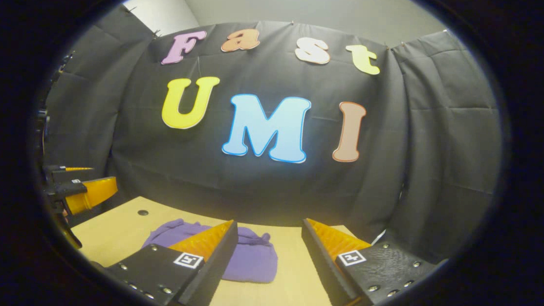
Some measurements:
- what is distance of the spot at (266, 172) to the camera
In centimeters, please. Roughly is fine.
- 63 centimeters.
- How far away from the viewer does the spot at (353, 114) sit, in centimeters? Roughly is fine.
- 63 centimeters.
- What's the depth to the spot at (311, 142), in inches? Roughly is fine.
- 25 inches.
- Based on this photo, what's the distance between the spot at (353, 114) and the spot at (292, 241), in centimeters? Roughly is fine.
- 68 centimeters.
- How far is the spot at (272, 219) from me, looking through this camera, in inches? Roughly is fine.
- 26 inches.
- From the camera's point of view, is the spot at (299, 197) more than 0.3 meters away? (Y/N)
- Y.
